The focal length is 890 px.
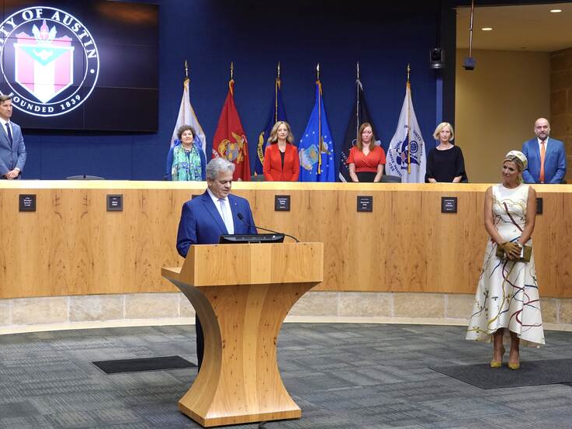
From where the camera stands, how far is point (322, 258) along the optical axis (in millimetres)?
4603

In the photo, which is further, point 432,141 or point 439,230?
point 432,141

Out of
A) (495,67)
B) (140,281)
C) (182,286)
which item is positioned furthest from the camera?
(495,67)

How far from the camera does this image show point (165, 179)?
8.97 metres

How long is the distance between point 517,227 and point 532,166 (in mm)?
2894

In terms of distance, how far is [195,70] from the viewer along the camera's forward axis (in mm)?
11290

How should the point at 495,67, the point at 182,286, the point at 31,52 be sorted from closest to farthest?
the point at 182,286, the point at 31,52, the point at 495,67

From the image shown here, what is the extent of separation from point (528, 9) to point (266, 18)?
3519 mm

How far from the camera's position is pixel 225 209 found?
519 cm

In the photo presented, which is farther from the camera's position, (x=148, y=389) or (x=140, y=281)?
(x=140, y=281)

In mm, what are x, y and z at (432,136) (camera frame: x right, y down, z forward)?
(1969, -1042, 11912)

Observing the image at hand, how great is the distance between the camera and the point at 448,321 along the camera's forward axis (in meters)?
8.22

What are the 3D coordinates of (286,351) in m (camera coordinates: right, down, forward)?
(0.00, 1.02, 6.66)

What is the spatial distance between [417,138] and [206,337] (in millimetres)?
7425

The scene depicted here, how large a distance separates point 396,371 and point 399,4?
7.11m

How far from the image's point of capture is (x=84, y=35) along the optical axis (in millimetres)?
10635

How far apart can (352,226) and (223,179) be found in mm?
3327

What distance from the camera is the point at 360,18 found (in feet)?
38.8

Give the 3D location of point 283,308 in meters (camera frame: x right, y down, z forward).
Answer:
(-0.01, 0.49, 4.69)

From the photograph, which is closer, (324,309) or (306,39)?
(324,309)

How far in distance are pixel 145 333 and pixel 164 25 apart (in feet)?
16.5

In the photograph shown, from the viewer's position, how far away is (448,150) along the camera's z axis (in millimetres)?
8854

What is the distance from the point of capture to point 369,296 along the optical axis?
829cm
